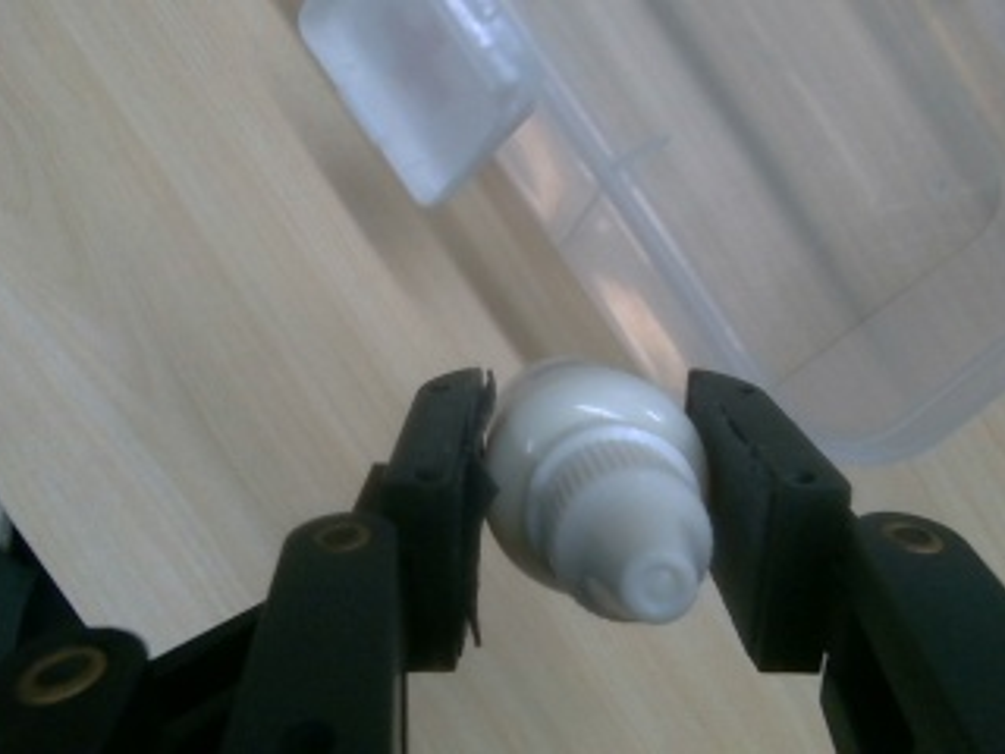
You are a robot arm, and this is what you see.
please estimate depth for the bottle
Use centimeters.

7.7 cm.

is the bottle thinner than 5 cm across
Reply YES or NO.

YES.

